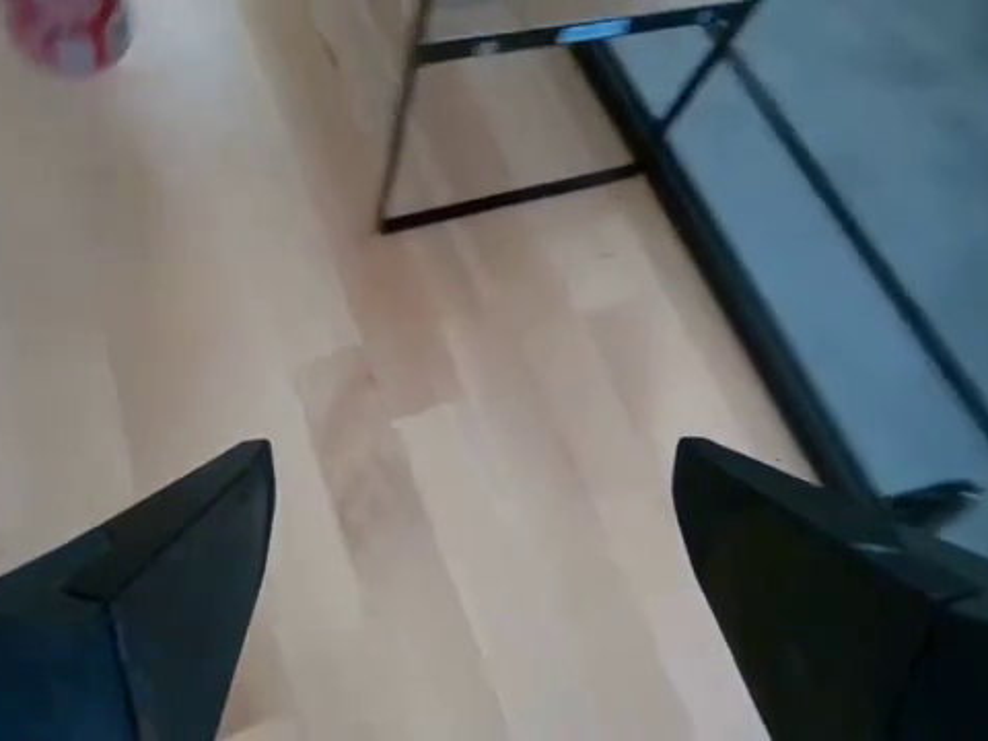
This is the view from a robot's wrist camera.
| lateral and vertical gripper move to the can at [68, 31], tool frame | 21.6 centimeters left, then 10.6 centimeters up. |
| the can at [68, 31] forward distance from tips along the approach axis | 34.3 centimeters. |
